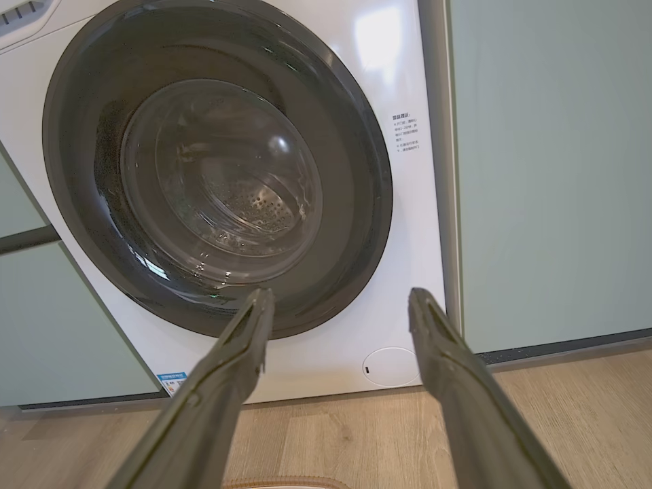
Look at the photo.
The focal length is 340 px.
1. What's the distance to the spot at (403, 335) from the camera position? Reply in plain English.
The spot at (403, 335) has a depth from the camera of 24 inches.
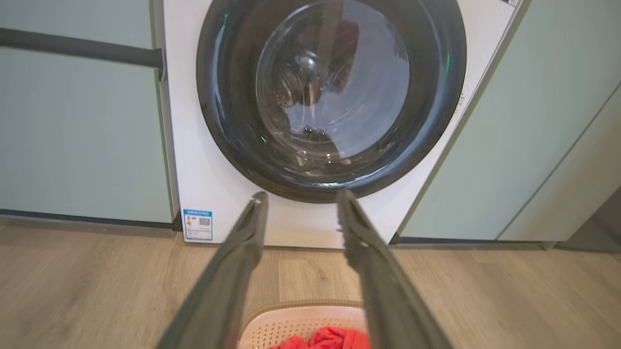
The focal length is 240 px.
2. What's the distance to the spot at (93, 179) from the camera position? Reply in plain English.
The spot at (93, 179) has a depth from the camera of 20 inches.
